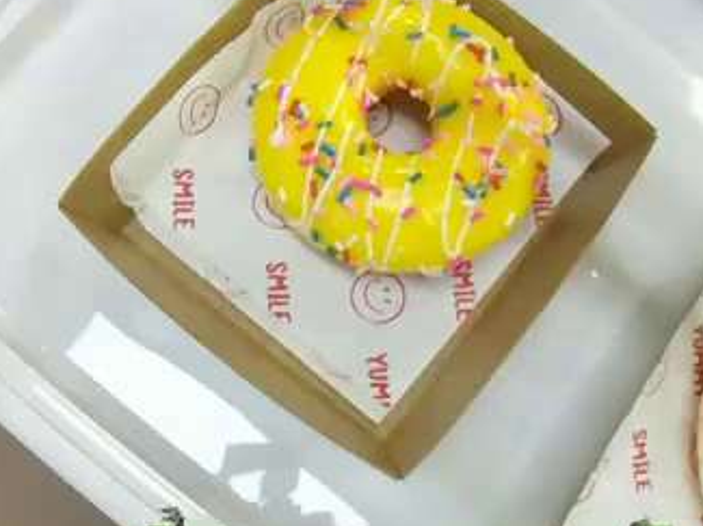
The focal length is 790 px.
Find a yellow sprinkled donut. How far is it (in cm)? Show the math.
Position in the image: (381, 208)
Endpoints: (298, 31), (503, 236)
Size in the image = sqrt((503 - 298)^2 + (236 - 31)^2) = 290 px
True size: about 9.0 cm
Distance from the camera = focal length * true size / size in the image = 790 * 9.0 / 290 = 24.5 cm
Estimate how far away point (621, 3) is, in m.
0.28
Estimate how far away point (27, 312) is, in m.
0.23
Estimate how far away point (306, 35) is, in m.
0.23
